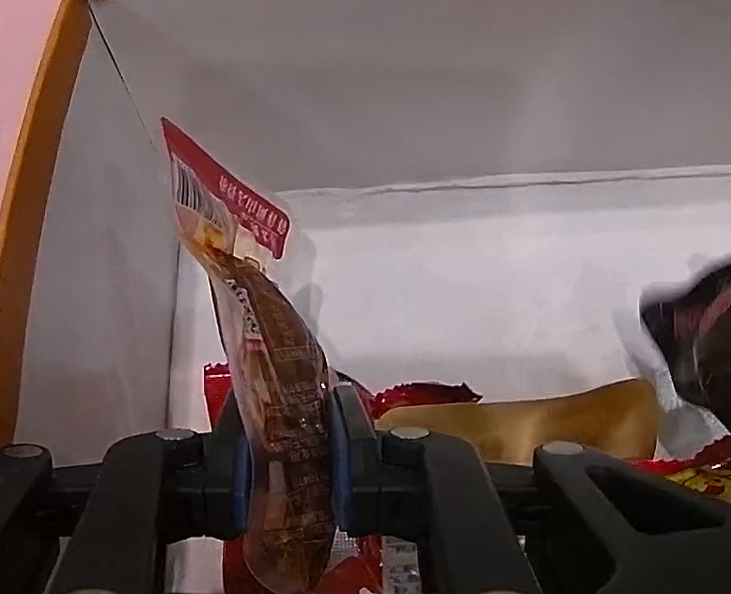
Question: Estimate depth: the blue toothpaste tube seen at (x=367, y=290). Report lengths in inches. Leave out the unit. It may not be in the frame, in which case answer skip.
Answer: skip

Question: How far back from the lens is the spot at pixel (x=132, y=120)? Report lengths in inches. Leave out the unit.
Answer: 7.7

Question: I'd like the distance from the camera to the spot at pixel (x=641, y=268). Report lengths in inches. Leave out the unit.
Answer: 9.3

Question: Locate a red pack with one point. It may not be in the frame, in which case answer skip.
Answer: (x=268, y=353)

